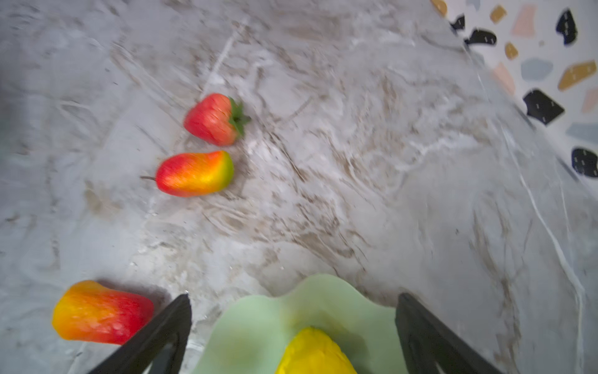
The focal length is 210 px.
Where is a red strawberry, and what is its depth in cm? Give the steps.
Position in the image: (215, 121)
Opposite edges: (193, 107), (243, 130)
Span in the image = √((243 - 193)² + (130 - 107)²) = 55 px
Actual span ≈ 6.1 cm
Depth = focal length · actual span / span in the image = 210 · 6.1 / 55 = 23.3 cm
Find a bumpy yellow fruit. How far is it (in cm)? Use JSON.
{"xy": [312, 355], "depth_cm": 15.7}
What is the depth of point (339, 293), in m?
0.178
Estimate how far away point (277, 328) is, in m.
0.184
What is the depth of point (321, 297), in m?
0.182
